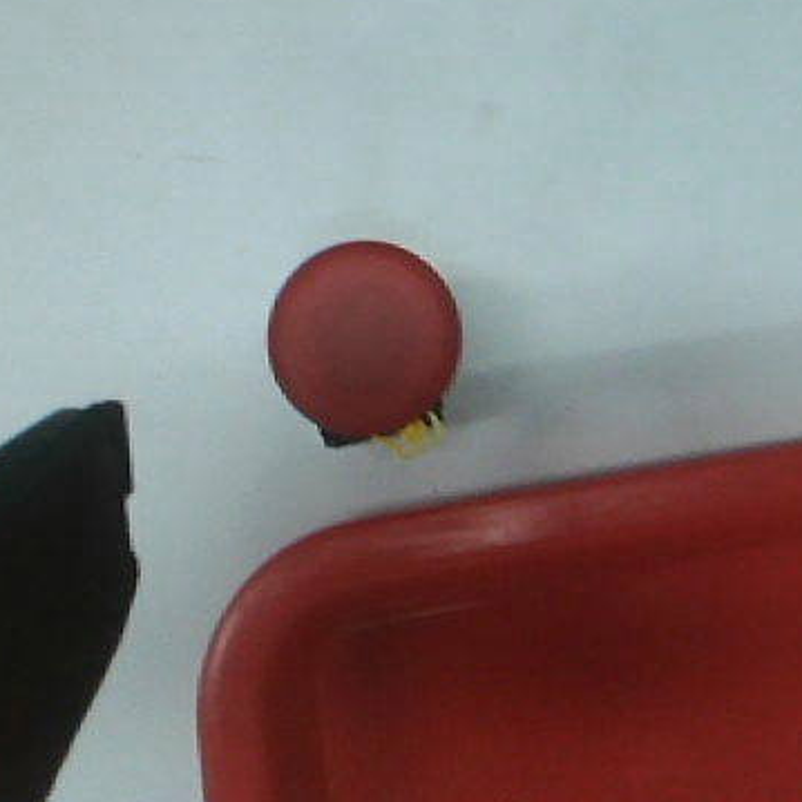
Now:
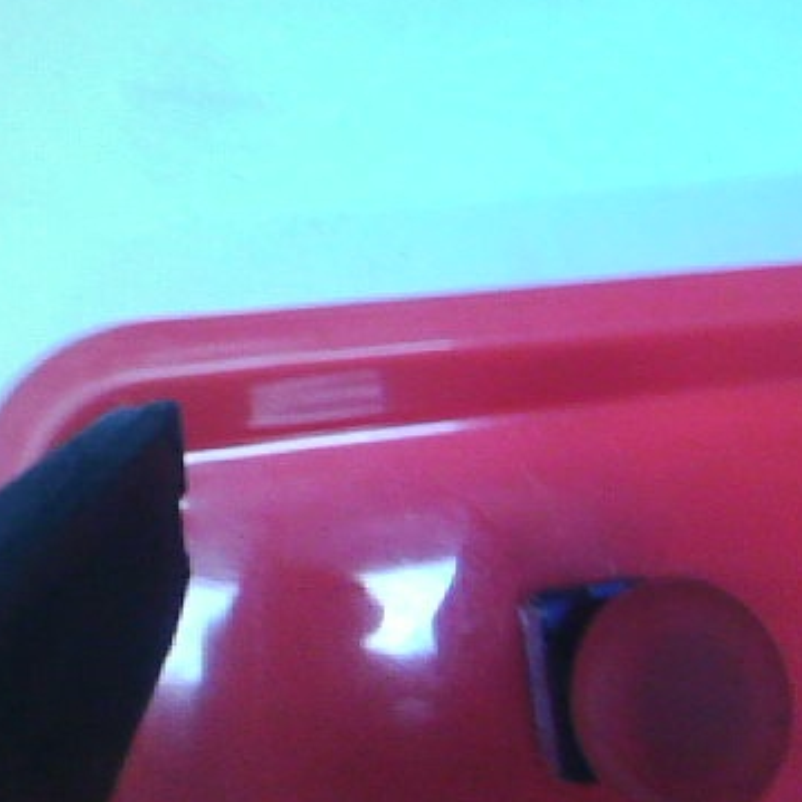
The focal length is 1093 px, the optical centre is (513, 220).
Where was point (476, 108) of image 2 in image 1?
[623, 240]
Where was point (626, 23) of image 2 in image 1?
[762, 142]
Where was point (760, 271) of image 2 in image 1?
out of view
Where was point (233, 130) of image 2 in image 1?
hidden
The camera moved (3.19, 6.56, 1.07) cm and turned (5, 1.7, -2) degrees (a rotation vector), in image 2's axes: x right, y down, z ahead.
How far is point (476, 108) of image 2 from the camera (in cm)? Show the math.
Match in image 1: (623, 240)
Lens distortion: small
Without the rotation = (623, 240) rotated by (-5, -1.7, 2) degrees = (588, 339)
Shift in y = 339 − 108 = 231 px
Pixels from centre = 339 − 220 = 119 px
Depth = (focal length × move down − pixels from centre × move ahead) / shift = (1093 × 6.56 − 119 × 1.07) / 231 = (7170.08 − 127.33) / 231 = 7042.75 / 231 = 30.5 cm
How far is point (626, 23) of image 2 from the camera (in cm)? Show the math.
Match in image 1: (762, 142)
Lens distortion: small
Without the rotation = (762, 142) rotated by (-5, -1.7, 2) degrees = (729, 246)
Shift in y = 246 − 23 = 223 px
Pixels from centre = 246 − 220 = 26 px
Depth = (focal length × move down − pixels from centre × move ahead) / shift = (1093 × 6.56 − 26 × 1.07) / 223 = (7170.08 − 27.82) / 223 = 7142.26 / 223 = 32.0 cm
